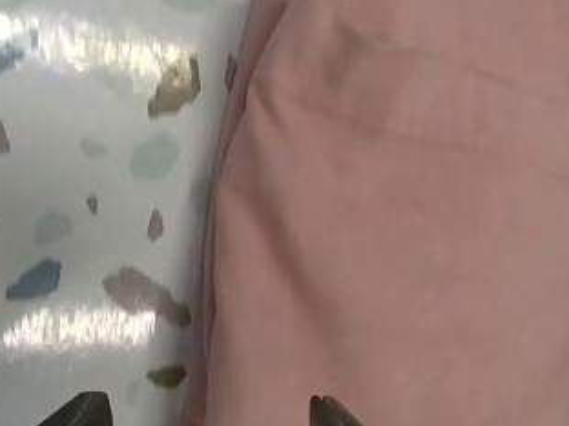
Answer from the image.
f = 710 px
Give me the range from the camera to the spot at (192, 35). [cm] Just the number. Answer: 20.1
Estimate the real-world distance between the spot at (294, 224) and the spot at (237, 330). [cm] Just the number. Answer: 3.6
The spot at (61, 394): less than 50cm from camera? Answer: yes
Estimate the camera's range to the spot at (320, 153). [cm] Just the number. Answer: 21.8
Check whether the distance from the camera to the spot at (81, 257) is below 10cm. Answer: no
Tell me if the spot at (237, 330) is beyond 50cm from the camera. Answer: no
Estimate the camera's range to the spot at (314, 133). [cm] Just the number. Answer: 21.7
